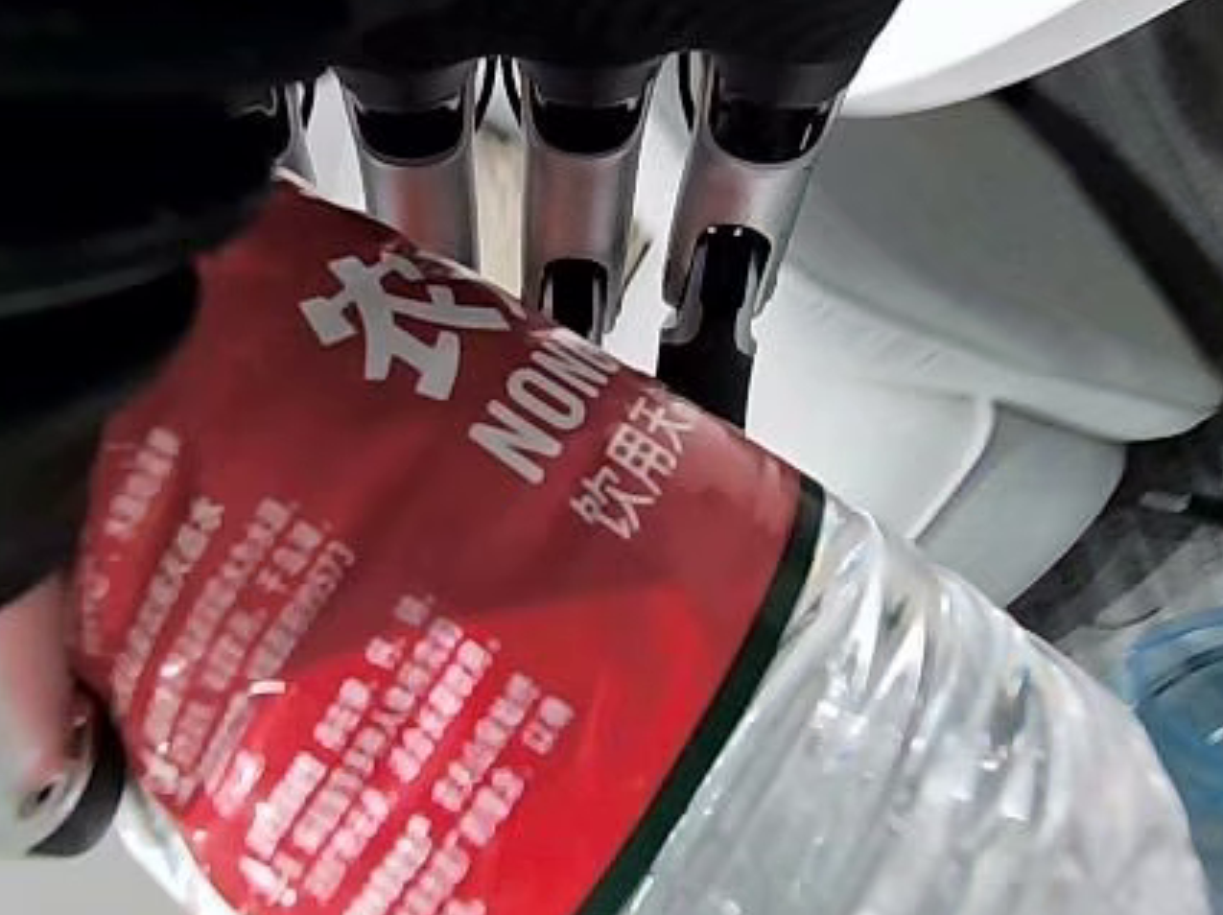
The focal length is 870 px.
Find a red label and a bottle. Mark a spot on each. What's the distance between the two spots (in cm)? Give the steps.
Red label: at (427, 574), depth ≈ 8.2 cm
Bottle: at (525, 703), depth ≈ 8.0 cm
Difference in the image plane ≈ 1.5 cm
Depth difference = 8.2 - 8.0 = 0.2 cm
Straight-line distance = √(difference in the image plane² + depth difference²) = √(1.5² + 0.2²) = 1.5 cm
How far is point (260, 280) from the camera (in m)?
0.09
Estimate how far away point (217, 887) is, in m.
0.08
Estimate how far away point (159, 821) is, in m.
0.09
